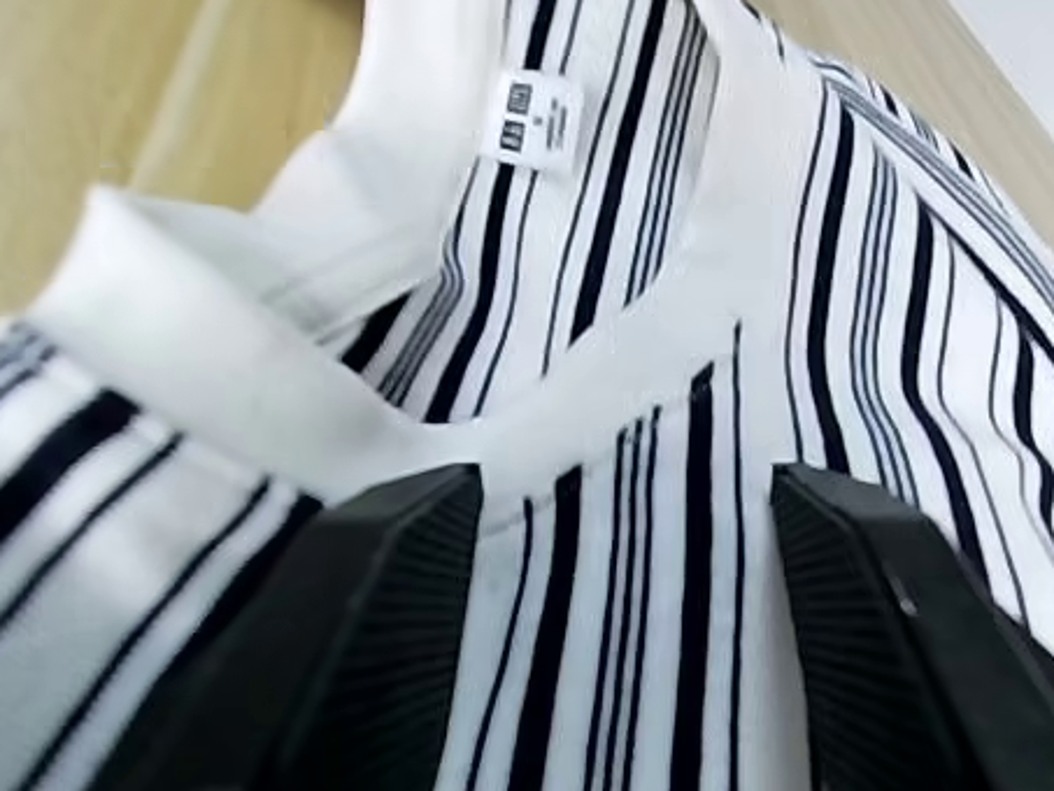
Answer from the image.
What width must the gripper clear to close on the small label? [cm] Reply in plain English. Answer: The true width of the small label is 2.0 cm.
From this vantage point, how far off is the small label? [cm] Reply in plain English. Answer: Relative to the camera, the small label sits at a depth of 15.8 cm.
